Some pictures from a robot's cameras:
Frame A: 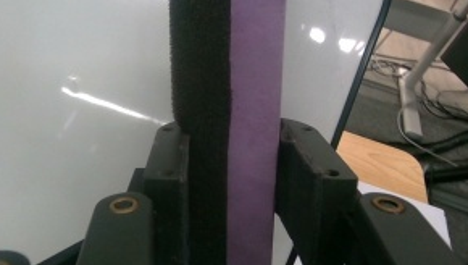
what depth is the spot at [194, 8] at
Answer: 8.7 centimeters
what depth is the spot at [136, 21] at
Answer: 15.4 centimeters
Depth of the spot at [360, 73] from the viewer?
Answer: 15.2 centimeters
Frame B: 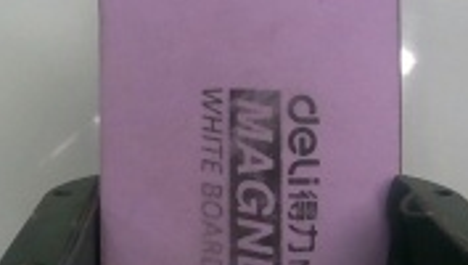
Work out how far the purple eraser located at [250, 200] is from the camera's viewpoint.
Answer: 8.7 centimeters
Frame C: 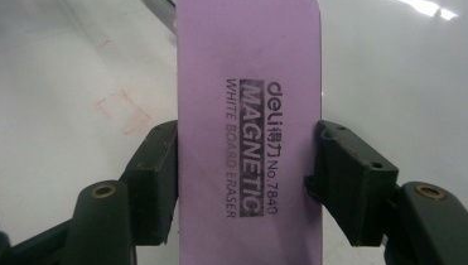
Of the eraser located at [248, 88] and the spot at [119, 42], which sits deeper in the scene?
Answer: the spot at [119, 42]
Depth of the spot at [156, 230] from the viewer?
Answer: 7.0 centimeters
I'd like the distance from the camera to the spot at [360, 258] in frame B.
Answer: 8.9 centimeters
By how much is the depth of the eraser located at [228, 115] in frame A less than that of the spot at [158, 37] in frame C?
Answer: 18.9 centimeters
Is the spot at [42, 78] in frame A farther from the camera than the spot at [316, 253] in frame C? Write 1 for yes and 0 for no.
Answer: 1
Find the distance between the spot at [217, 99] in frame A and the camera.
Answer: 9.2 centimeters
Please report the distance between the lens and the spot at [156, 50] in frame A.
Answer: 15.5 centimeters
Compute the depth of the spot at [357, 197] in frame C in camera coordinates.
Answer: 6.8 centimeters
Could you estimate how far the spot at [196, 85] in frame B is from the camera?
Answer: 8.7 centimeters
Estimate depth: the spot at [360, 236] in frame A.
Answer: 7.1 centimeters
